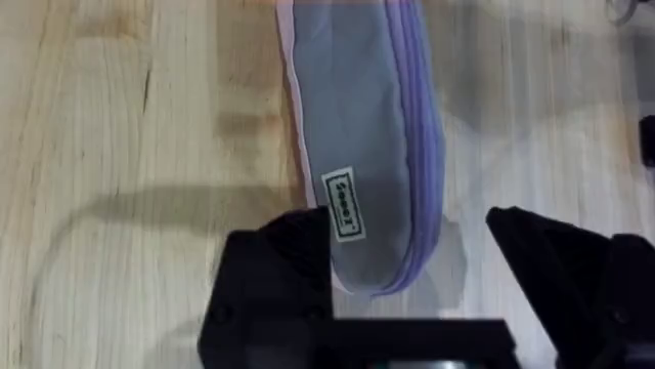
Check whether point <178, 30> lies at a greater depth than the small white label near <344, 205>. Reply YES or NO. YES
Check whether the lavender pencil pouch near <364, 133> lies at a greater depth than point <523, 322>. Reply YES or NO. NO
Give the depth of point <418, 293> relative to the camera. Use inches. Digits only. 10.7
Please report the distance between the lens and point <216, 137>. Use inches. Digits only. 10.1
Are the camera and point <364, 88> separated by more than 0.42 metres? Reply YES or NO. NO
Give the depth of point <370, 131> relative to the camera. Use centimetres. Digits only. 19.5
